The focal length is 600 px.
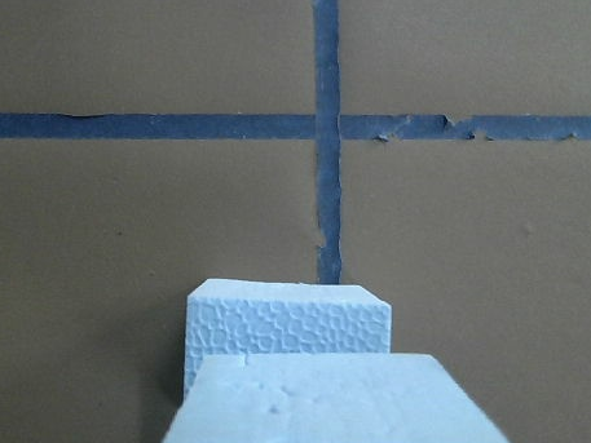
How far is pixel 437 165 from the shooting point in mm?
237

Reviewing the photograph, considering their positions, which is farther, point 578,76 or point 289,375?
point 578,76

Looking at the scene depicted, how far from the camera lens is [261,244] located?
0.759 feet

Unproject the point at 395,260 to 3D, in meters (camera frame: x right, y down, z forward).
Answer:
(0.039, 0.015, 0.235)

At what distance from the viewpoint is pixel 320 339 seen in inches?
6.97

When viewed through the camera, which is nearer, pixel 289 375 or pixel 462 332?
pixel 289 375

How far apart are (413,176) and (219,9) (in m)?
0.099

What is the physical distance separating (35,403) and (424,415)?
0.165 meters

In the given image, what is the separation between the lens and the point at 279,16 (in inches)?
9.15

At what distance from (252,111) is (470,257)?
0.102 m

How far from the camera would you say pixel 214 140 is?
0.756ft

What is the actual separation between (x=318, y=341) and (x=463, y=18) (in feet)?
0.471

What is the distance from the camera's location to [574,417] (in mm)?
240

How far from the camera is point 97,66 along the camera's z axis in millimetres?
227

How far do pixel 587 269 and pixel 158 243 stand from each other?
0.168 metres

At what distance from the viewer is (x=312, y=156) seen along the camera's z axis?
9.17 inches

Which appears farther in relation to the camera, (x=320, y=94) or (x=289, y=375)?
(x=320, y=94)

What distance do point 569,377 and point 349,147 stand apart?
0.410 feet

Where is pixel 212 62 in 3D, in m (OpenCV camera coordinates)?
(-0.032, -0.062, 0.231)

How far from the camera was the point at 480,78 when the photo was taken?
23.8cm

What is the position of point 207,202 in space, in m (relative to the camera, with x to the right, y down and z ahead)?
(-0.034, -0.007, 0.230)
